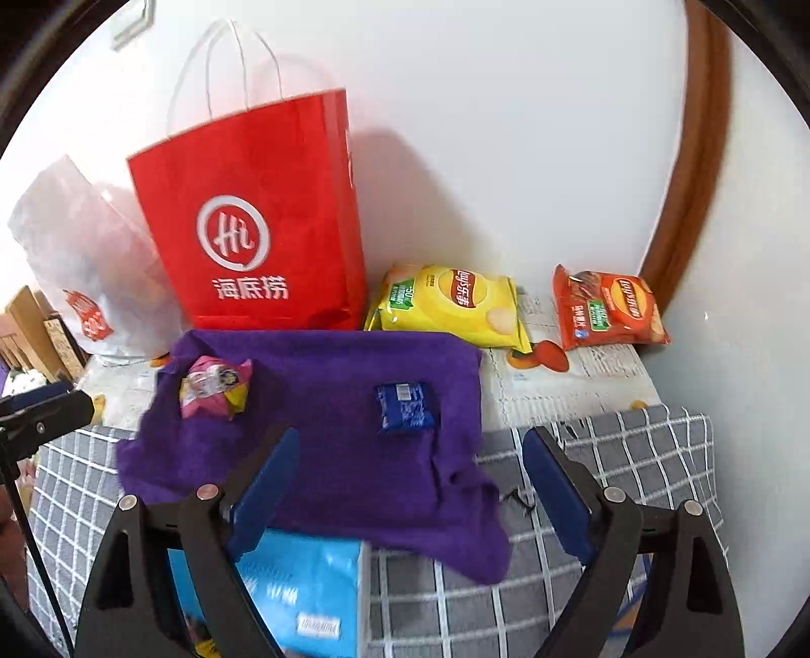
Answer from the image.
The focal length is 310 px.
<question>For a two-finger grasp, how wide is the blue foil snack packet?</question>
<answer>1.6 inches</answer>
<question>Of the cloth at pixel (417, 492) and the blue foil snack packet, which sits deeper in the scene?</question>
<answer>The blue foil snack packet</answer>
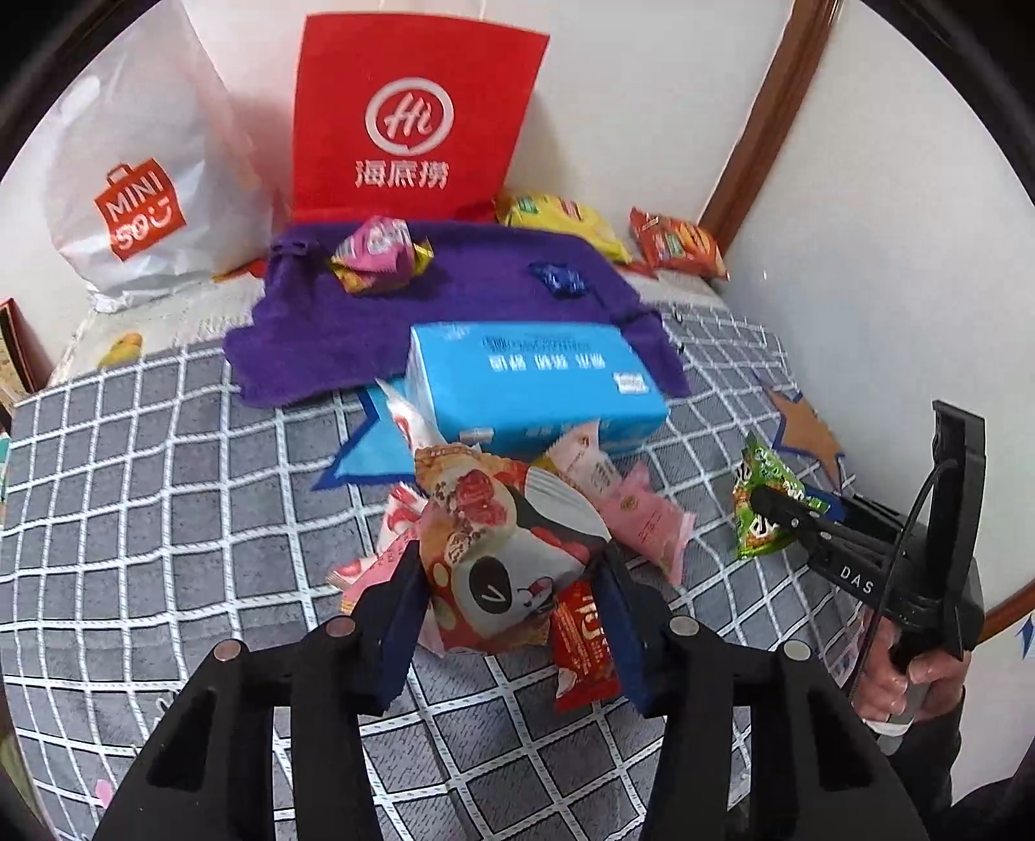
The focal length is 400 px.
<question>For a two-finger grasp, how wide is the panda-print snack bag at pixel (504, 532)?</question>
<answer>1.9 inches</answer>
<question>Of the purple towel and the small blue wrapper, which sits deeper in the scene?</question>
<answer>The small blue wrapper</answer>
